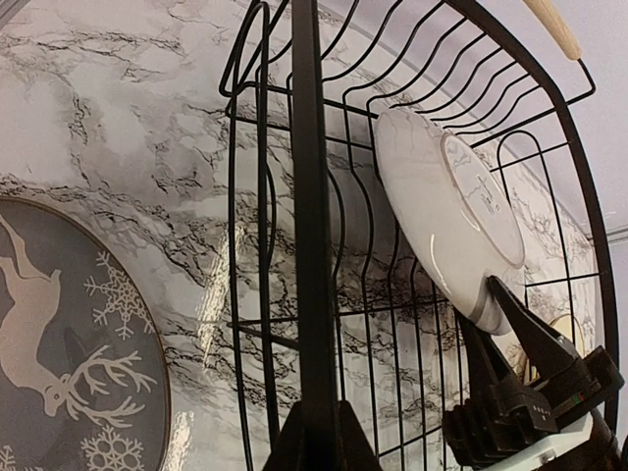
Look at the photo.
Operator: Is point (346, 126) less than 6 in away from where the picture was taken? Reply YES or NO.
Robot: NO.
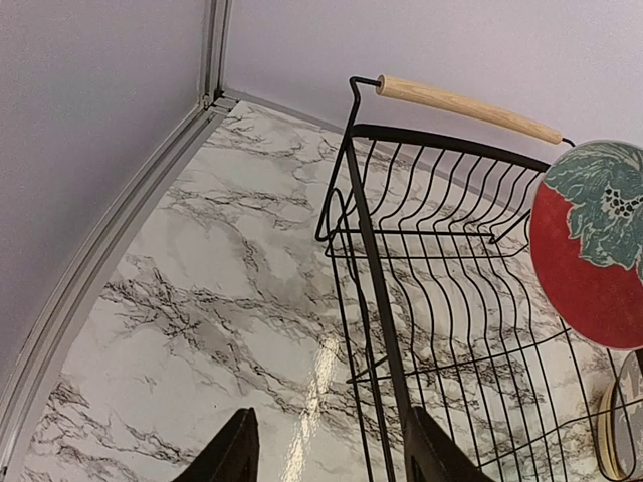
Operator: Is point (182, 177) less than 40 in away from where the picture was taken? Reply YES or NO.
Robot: YES.
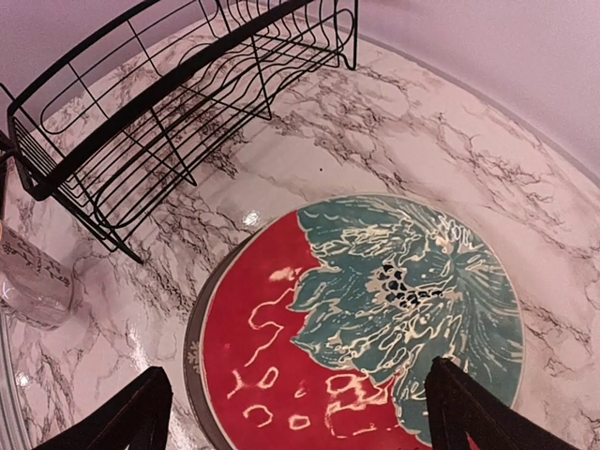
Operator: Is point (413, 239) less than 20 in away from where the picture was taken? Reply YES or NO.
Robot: YES.
